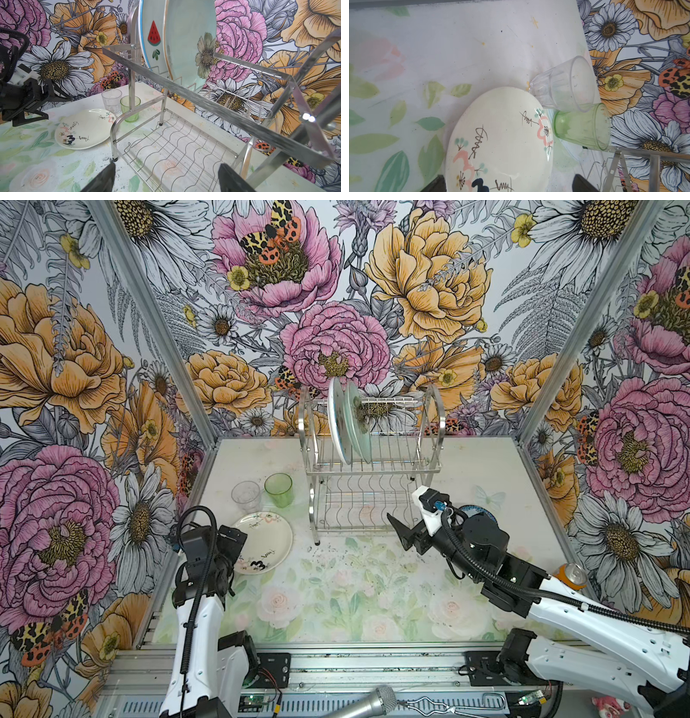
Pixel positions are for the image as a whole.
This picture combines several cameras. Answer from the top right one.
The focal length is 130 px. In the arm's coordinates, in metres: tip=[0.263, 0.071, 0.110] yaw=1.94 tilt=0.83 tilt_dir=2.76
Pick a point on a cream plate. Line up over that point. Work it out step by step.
Cream plate: pixel (500, 154)
Going straight down, the gripper lands at: (464, 158)
Error right in the image ≈ 0.058 m
Error up in the image ≈ -0.004 m
Image right, in the arm's axes = (cos(yaw), sin(yaw)) = (cos(1.94), sin(1.94)) = (-0.361, 0.933)
Image up, in the arm's axes = (-sin(yaw), cos(yaw)) = (-0.933, -0.361)
Move = error right × image right + error up × image up = 0.058 × (-0.361, 0.933) + (-0.004) × (-0.933, -0.361) = (-0.017, 0.056) m
Goal = tip + move = (0.263, 0.071) + (-0.017, 0.056) = (0.246, 0.127) m
Distance to move = √((-0.017)² + 0.056²) = 0.059 m
Lined up to begin with (within 0.02 m)? 0.059 ≥ 0.02, so no
